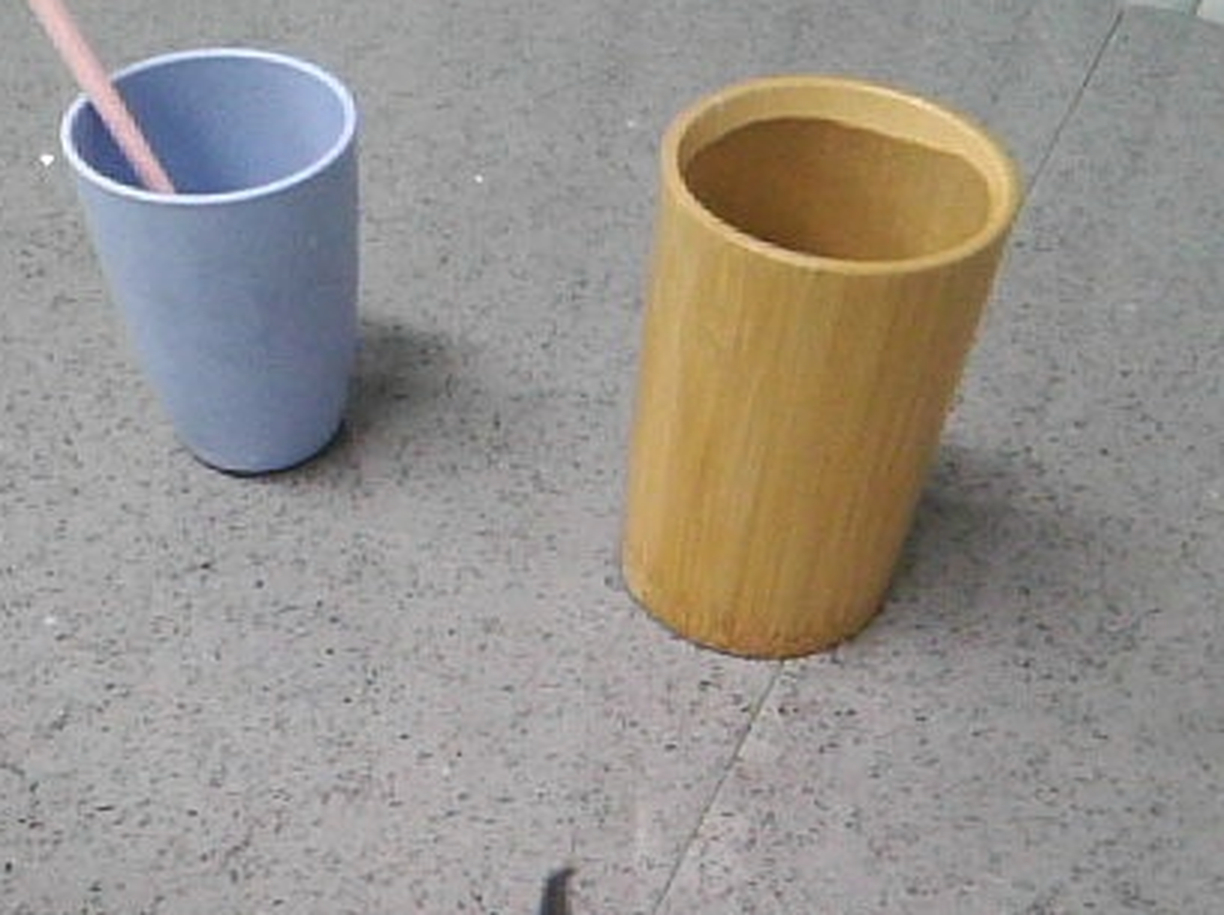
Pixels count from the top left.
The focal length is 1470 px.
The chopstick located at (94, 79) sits 40 centimeters from the camera.
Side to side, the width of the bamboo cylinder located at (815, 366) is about 8 centimeters.
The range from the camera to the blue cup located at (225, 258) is 39 centimeters.
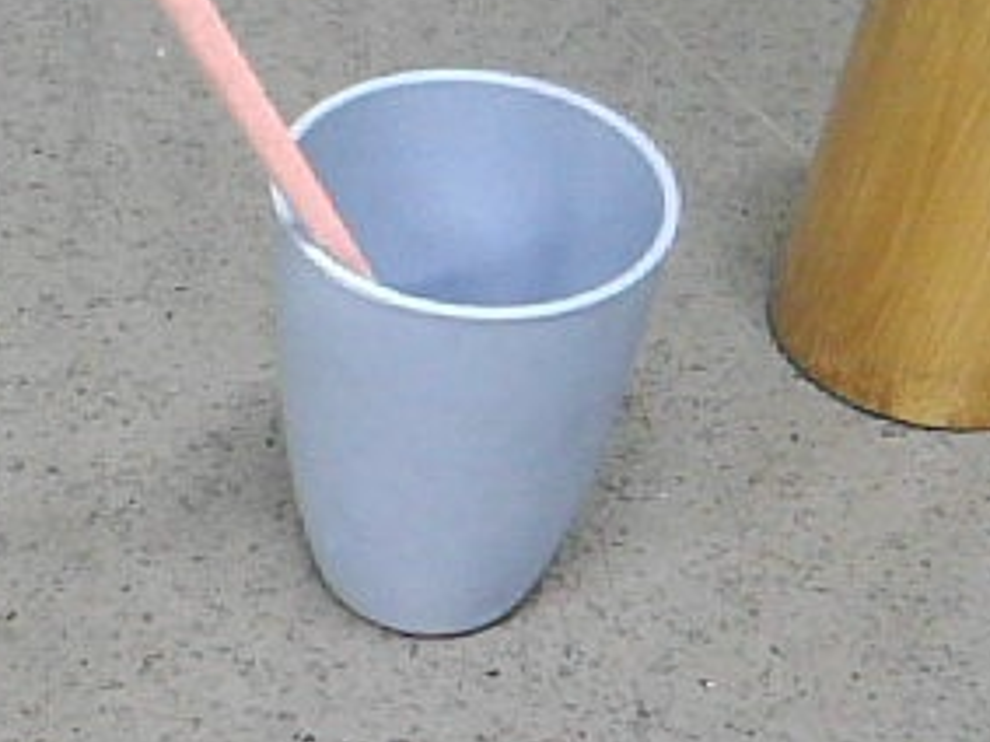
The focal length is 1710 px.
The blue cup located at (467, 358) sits 31 centimeters from the camera.
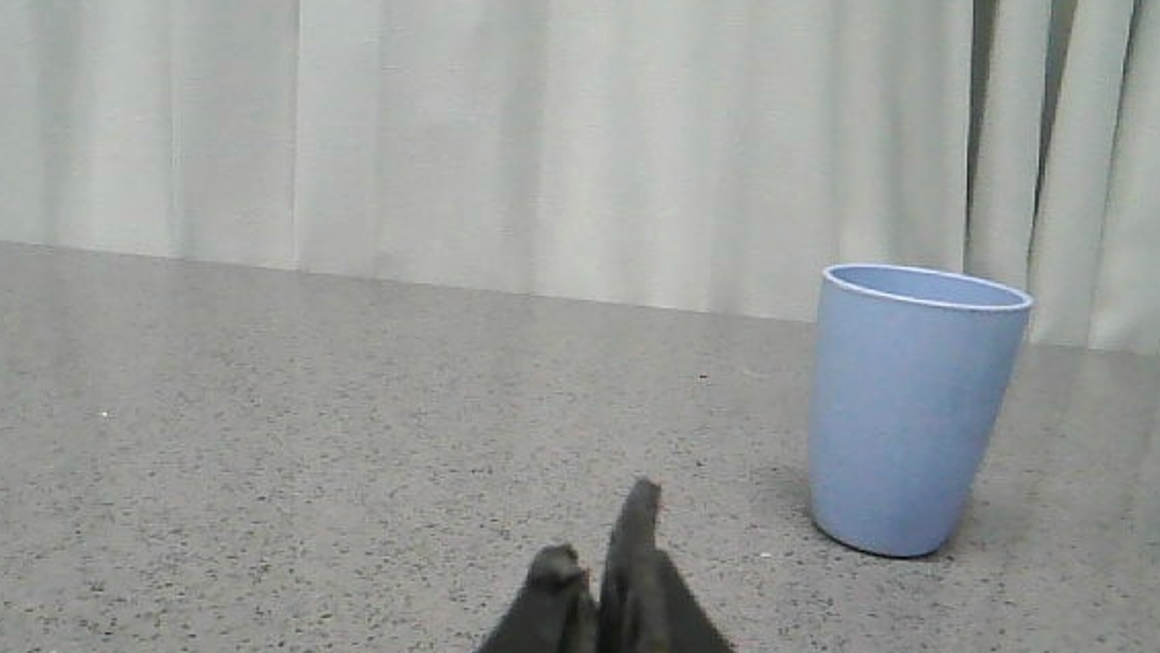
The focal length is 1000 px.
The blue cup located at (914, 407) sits 37 centimeters from the camera.
